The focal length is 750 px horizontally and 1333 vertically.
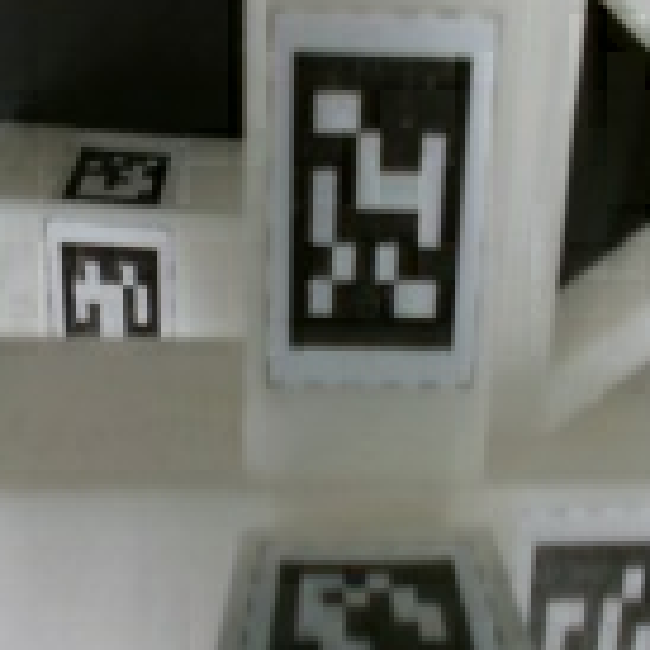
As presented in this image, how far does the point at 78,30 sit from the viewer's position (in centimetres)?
16.8

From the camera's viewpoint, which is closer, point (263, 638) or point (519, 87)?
point (263, 638)

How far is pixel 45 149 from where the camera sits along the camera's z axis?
0.161m

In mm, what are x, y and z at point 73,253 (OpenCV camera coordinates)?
(-49, -8, 147)

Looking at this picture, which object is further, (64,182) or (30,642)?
(64,182)

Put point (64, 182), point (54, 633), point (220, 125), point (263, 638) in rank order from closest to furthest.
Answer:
point (263, 638) → point (54, 633) → point (64, 182) → point (220, 125)

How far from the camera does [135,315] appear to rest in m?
0.150

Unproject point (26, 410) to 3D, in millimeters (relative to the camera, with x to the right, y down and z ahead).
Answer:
(-38, 6, 96)

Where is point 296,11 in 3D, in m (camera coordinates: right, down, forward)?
(-0.003, -0.018, 0.078)

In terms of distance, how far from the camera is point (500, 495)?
3.56 inches

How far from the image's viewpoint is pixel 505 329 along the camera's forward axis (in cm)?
9.5

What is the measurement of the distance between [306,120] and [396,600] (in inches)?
1.17

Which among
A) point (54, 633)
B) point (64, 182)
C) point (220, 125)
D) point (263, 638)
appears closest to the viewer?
point (263, 638)

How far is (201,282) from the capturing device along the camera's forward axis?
0.151m

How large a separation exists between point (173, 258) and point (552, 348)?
0.259 feet

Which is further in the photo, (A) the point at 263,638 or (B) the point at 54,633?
(B) the point at 54,633

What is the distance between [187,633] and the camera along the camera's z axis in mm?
90

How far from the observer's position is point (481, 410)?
8.8 cm

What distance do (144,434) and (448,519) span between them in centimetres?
3.8

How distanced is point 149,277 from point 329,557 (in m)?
0.083

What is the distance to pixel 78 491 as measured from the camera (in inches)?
3.37
